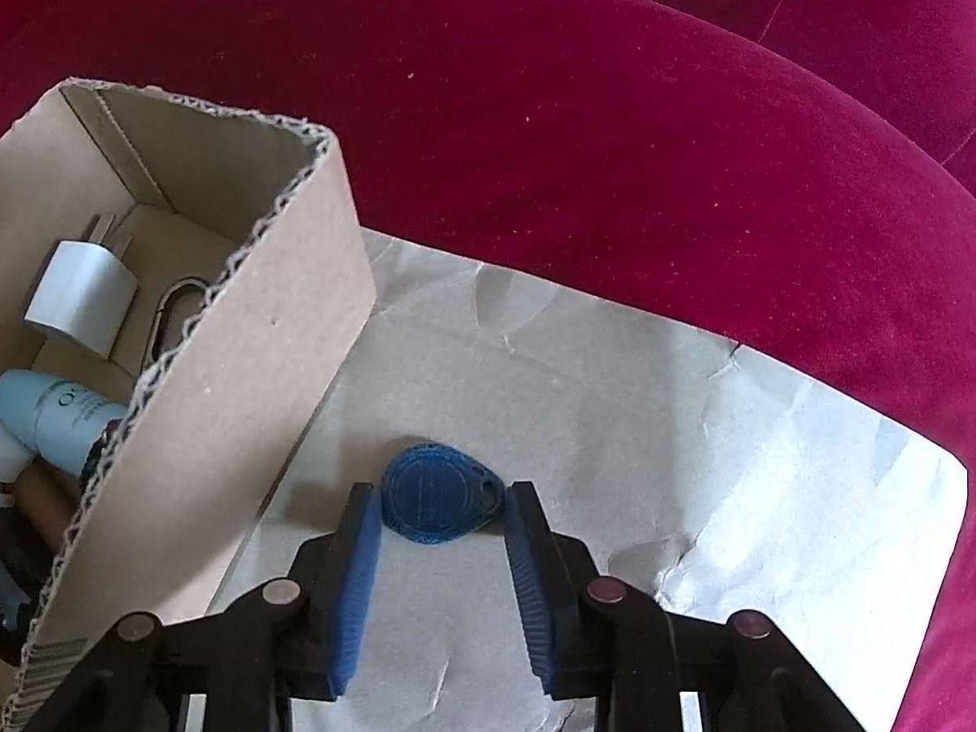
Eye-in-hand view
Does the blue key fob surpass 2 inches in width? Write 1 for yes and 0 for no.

0

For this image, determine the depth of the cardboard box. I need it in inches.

about 3.7 inches

